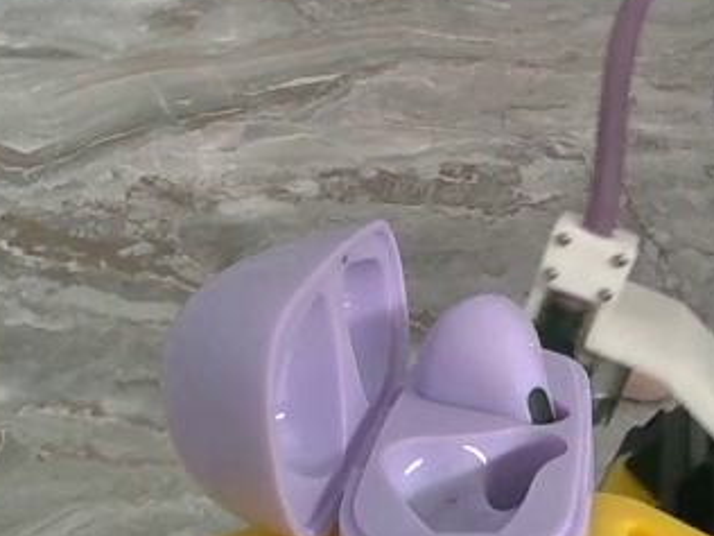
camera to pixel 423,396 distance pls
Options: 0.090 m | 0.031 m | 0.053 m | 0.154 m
0.090 m
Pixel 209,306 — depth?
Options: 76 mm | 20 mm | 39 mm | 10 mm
76 mm
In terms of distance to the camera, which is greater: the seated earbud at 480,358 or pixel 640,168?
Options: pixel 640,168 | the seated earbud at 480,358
pixel 640,168
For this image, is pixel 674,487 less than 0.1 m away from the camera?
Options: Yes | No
No
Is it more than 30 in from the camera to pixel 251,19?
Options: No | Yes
No
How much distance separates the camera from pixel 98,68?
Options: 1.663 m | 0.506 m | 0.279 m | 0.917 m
0.506 m
